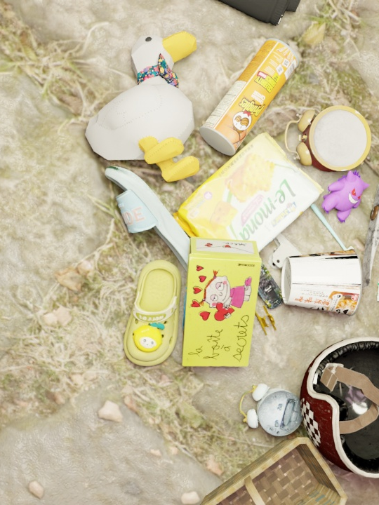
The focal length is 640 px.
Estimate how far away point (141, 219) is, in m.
1.089
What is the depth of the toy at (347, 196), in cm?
120.5
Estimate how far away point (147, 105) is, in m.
1.048
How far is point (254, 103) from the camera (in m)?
1.125
